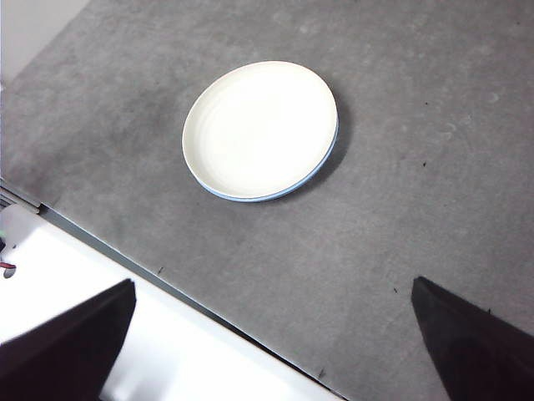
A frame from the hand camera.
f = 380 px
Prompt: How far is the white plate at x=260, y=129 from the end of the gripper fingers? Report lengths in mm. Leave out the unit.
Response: 398

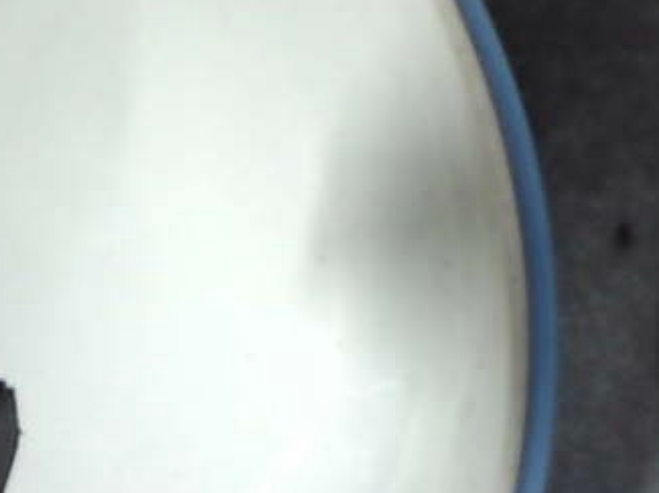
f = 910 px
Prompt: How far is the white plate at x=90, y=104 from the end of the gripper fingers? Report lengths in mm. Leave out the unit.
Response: 94

